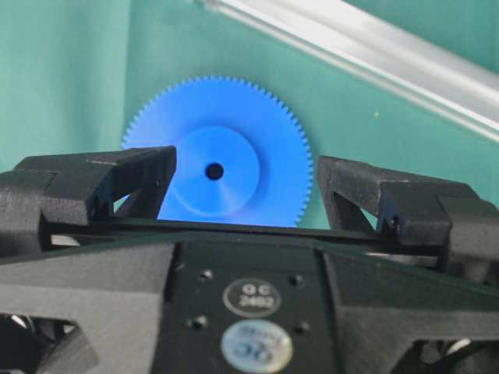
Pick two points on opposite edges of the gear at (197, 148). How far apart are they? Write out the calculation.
True size ≈ 10.8 cm
Edge pixels: (121, 144), (311, 154)
Size in the image = √((311 - 121)² + (154 - 144)²) = 190 px
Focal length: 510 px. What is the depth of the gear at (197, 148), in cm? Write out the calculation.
Distance from the camera = focal length × true size / size in the image = 510 × 10.8 / 190 = 29.0 cm
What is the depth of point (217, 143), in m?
0.288
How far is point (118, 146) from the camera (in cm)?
29.8
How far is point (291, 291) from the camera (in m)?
0.087
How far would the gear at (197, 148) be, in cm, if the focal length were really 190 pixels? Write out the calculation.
Distance from the camera = focal length × true size / size in the image = 190 × 10.8 / 190 = 10.8 cm
